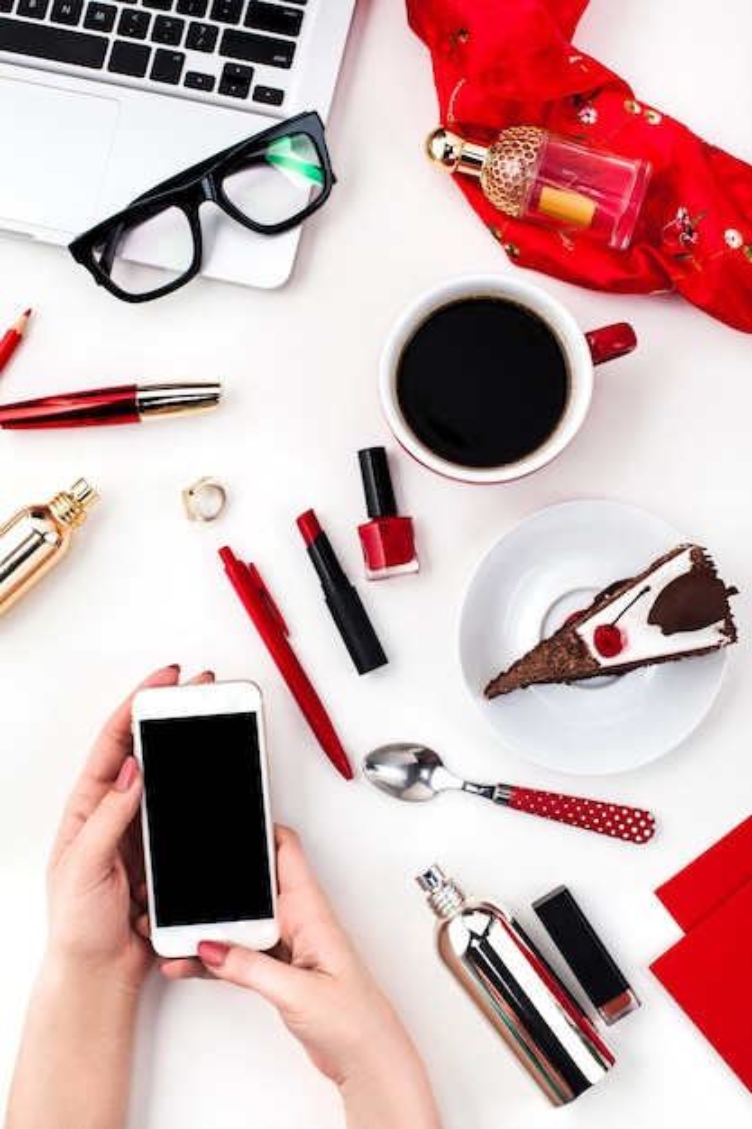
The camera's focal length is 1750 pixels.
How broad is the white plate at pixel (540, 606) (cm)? roughly 13.8 cm
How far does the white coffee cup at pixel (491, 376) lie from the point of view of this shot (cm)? 86.2 cm from the camera.
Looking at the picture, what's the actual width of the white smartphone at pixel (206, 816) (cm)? Somewhere near 6.2 cm.
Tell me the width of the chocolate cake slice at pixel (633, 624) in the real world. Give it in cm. Approximately 4.4 cm.
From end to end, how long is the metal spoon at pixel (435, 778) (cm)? I make the metal spoon at pixel (435, 778) about 15.3 cm.
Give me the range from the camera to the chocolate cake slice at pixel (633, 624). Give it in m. Maybe 0.868 m.
